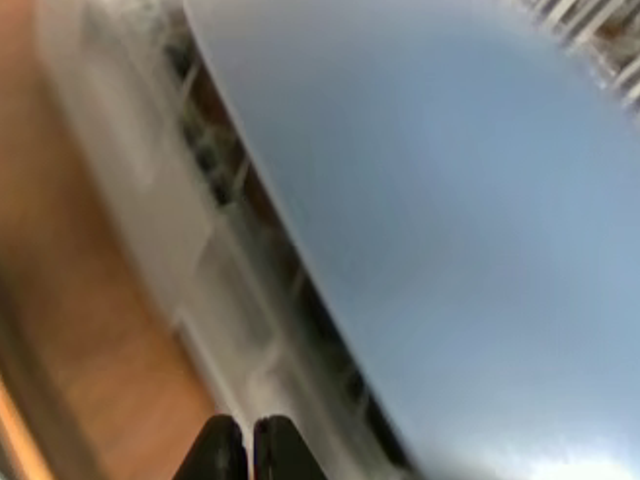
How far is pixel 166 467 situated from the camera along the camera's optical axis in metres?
0.229

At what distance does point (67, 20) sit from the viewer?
0.754 feet

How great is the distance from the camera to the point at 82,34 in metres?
0.220

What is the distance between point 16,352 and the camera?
22.8 cm

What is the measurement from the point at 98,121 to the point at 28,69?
0.067 m

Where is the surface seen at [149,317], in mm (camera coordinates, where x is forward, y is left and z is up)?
(248, 68, -31)

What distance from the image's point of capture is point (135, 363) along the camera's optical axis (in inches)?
9.44

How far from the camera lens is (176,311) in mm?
234

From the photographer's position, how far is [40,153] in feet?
0.856

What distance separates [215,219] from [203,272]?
1.11 inches

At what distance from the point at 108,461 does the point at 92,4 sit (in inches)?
6.26

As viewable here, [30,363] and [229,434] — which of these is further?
[30,363]

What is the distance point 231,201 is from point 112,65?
74 mm

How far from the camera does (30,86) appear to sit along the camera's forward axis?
0.891 ft

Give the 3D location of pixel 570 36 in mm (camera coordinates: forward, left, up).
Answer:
(372, -141, 116)

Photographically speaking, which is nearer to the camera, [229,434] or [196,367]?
[229,434]

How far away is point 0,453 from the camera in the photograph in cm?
21.4

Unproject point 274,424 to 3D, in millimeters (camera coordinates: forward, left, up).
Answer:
(87, 6, -25)

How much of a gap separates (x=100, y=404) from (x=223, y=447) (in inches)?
6.65

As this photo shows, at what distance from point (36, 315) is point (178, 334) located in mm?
55
